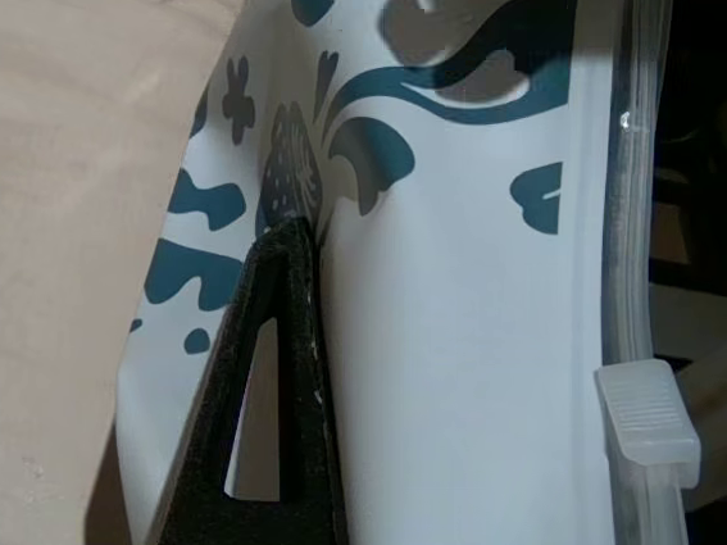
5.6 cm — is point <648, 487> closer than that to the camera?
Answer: No
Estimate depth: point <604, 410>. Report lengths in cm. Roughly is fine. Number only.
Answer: 8
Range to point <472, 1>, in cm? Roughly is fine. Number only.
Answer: 12
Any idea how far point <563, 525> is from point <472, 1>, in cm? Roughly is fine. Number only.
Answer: 7
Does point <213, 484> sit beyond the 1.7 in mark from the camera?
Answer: Yes
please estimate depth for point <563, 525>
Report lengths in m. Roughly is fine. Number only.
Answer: 0.08
